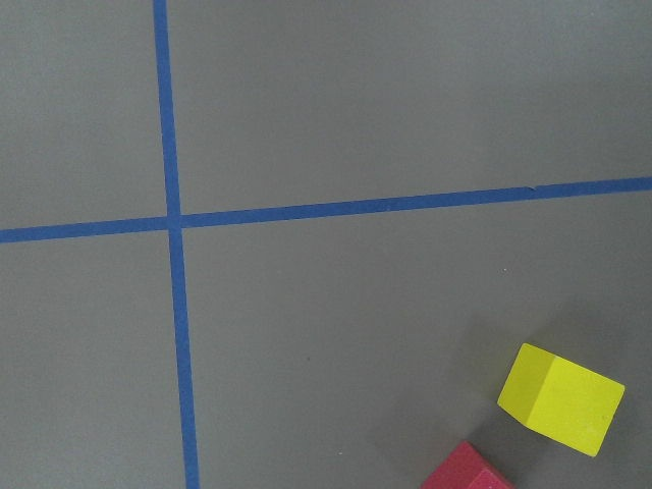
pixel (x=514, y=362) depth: 35.0 centimeters
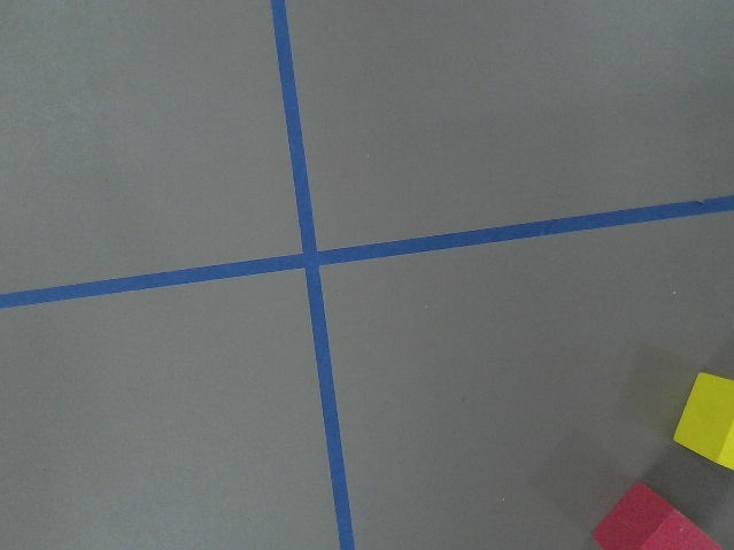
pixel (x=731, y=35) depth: 36.3 centimeters
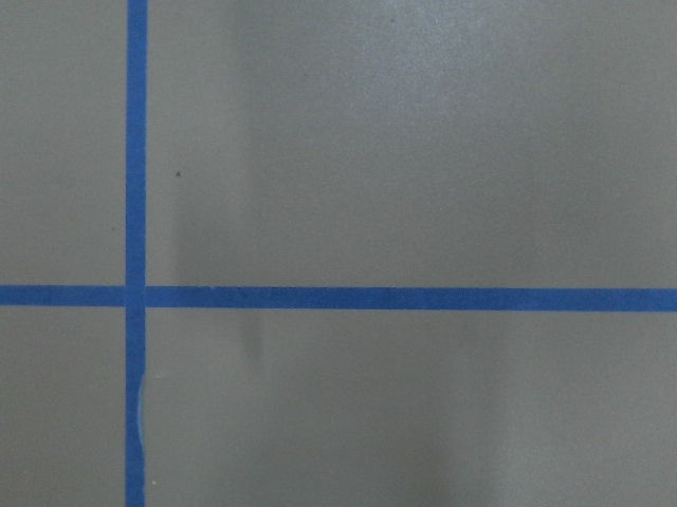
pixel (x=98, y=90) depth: 23.4 centimeters
